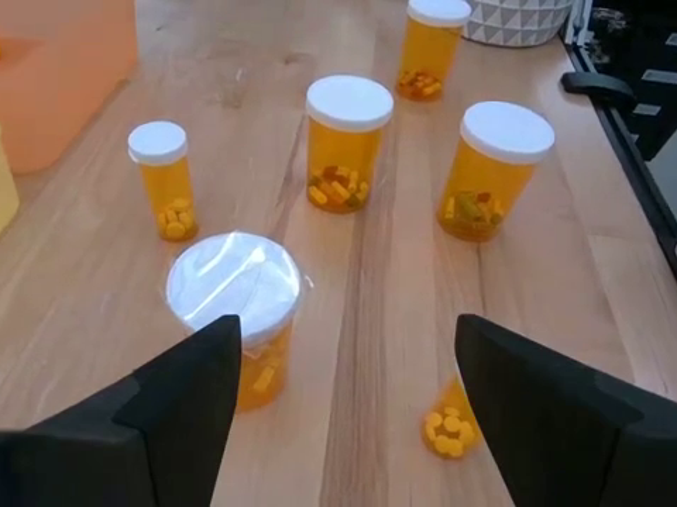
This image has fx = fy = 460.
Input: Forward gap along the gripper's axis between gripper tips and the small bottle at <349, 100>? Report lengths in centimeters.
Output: The approach-axis offset between the TCP and the small bottle at <349, 100> is 14.9 cm.
